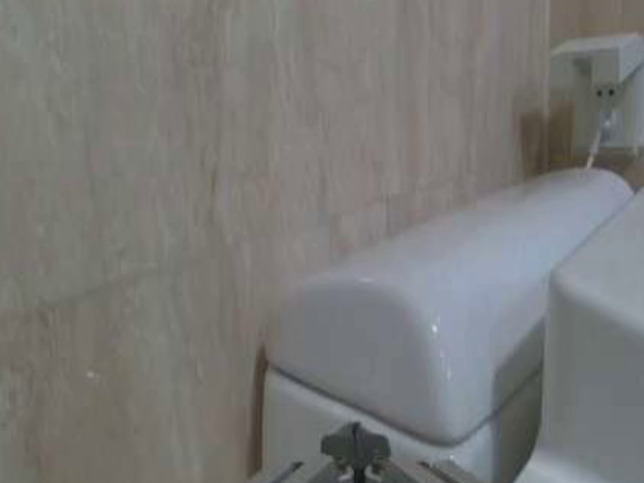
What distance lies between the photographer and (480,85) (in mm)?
665

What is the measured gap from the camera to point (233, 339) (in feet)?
1.217

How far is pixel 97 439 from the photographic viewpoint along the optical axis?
0.295 metres

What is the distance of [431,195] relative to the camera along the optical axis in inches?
22.94

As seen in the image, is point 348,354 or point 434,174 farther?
point 434,174

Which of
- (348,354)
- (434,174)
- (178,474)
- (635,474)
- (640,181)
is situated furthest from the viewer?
(640,181)

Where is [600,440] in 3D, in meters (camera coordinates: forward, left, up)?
(0.230, -0.135, -0.072)

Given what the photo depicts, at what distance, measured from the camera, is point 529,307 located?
31.8 centimetres

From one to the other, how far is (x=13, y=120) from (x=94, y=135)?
41 millimetres

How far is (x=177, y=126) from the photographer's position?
332mm

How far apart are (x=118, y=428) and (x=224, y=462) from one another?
0.291 feet

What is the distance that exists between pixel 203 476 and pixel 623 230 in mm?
306

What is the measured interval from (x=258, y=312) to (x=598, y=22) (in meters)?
0.701

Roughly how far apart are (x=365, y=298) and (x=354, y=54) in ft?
0.744

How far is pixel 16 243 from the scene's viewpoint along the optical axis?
0.863ft

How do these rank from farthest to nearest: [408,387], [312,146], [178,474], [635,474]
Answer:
1. [312,146]
2. [178,474]
3. [408,387]
4. [635,474]

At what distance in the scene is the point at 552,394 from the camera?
24.8 cm

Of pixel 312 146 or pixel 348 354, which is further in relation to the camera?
pixel 312 146

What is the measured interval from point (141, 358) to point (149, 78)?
131 mm

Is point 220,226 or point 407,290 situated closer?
point 407,290

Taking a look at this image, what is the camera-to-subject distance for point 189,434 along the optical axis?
0.343 meters

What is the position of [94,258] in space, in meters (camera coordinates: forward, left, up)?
(0.293, 0.132, -0.008)

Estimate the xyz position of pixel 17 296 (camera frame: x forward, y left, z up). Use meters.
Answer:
(0.264, 0.159, -0.022)
